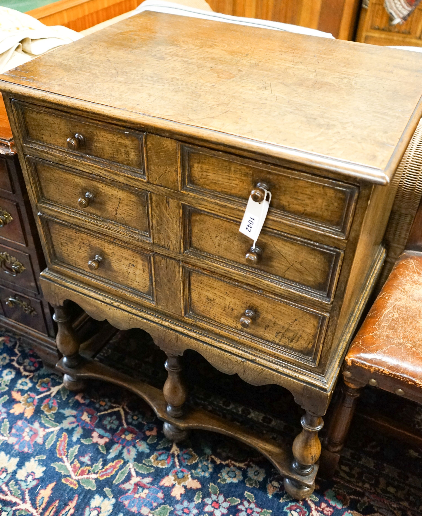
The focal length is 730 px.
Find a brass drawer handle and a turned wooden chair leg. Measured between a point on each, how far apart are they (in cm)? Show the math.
Brass drawer handle: pixel (20, 304), depth: about 168.2 cm
Turned wooden chair leg: pixel (338, 427), depth: about 143.3 cm
Gap across the image: about 72.4 cm
Depth gap = 168.2 - 143.3 = 24.9 cm
Straight-line distance = sqrt(gap across the image^2 + depth gap^2) = sqrt(72.4^2 + 24.9^2) = 76.6 cm
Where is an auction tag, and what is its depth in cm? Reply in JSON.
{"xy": [255, 217], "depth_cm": 114.9}
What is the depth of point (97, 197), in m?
1.30
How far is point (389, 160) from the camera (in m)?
1.05
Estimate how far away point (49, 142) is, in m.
1.28
